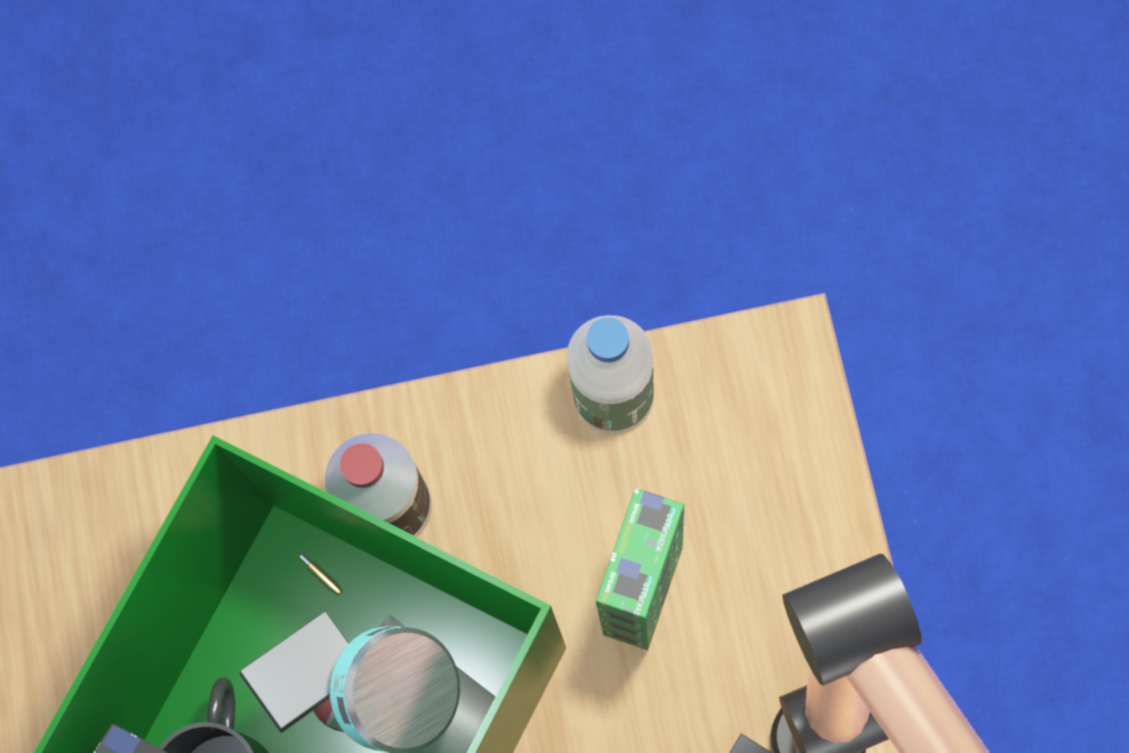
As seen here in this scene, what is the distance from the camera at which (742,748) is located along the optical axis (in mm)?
1286

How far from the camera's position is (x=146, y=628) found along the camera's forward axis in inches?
57.52

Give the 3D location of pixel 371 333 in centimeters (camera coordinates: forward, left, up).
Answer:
(251.3, 23.3, 5.2)

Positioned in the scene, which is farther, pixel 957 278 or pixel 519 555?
pixel 957 278

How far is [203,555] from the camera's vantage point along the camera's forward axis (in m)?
1.509

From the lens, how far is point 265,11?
262.8 centimetres

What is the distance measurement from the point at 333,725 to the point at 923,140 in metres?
1.339

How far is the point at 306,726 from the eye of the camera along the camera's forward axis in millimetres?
1581

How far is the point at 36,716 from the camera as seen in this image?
159.6cm

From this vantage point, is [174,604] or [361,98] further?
[361,98]

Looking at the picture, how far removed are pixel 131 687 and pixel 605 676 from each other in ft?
1.160

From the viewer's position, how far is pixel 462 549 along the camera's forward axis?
5.291ft

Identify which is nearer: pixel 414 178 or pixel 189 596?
pixel 189 596

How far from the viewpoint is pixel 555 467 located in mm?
1626

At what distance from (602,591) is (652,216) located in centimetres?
116.5

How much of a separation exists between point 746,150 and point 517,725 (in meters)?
1.193

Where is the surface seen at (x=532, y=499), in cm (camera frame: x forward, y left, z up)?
(162.0, 2.5, -9.6)
